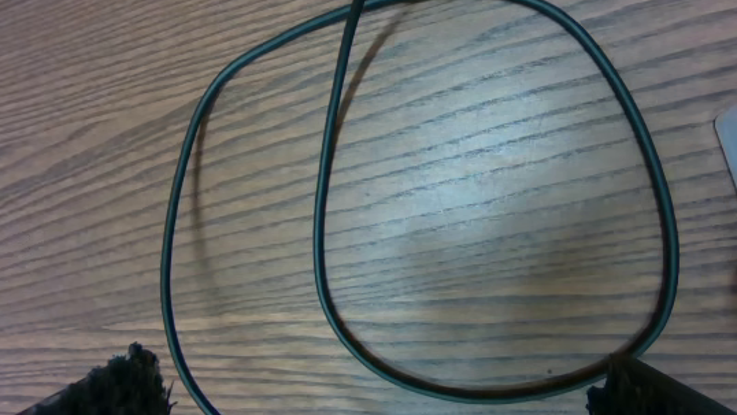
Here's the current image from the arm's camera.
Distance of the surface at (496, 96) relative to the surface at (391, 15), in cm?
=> 6.4
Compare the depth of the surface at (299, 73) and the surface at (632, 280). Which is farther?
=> surface at (299, 73)
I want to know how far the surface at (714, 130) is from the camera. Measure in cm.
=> 17.0
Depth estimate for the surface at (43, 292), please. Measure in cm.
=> 28.4
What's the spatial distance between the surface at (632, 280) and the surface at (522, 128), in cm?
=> 8.0
